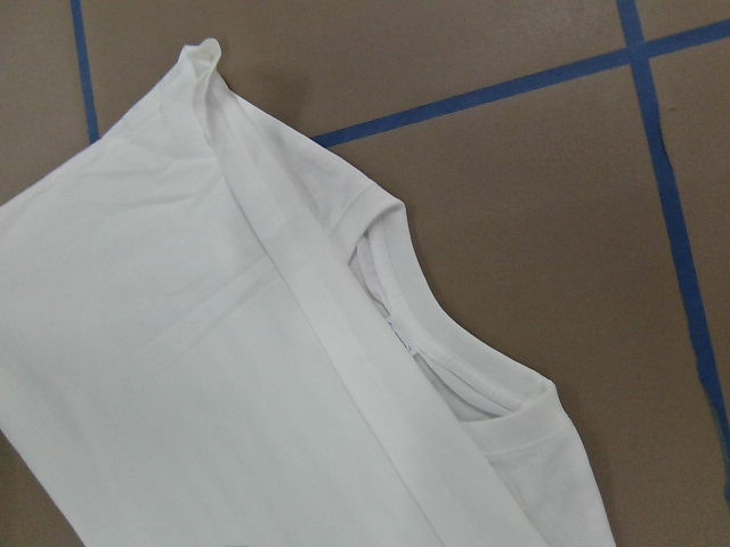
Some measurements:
Taking depth into account, the spot at pixel (558, 127) and the spot at pixel (41, 399) are 16.7 in apart.
The distance from the camera to the spot at pixel (558, 127) is 12.6 in.
In camera coordinates, the spot at pixel (362, 207) has a depth of 13.7 in.
Of the spot at pixel (384, 402) and the spot at pixel (41, 399), the camera is farther from the spot at pixel (41, 399).
Relative to the camera, the spot at pixel (266, 231) sits at a depth of 14.3 in.
From where the picture was taken, the spot at pixel (346, 160) is about 14.1 in away.
